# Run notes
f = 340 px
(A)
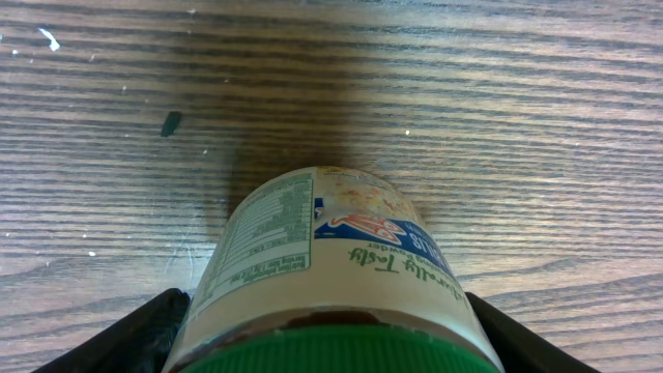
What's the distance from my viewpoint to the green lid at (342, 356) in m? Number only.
0.051

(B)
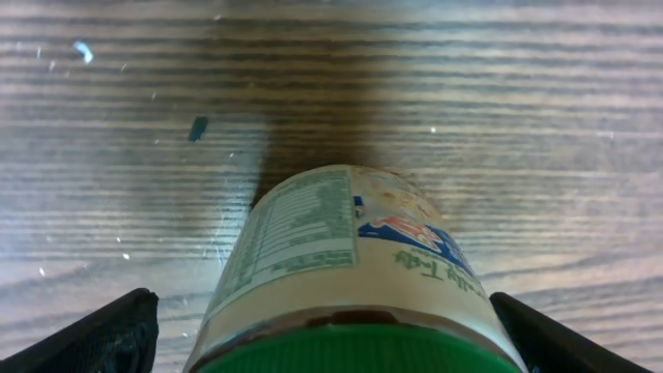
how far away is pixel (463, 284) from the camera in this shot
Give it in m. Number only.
0.066

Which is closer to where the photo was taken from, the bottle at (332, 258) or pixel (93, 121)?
bottle at (332, 258)

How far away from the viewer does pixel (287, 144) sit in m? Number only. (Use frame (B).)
0.101

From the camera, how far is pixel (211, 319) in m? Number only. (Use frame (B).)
0.065

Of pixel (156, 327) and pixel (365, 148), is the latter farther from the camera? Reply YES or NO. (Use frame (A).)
YES.

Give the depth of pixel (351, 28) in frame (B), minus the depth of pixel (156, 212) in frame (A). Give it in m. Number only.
-0.021

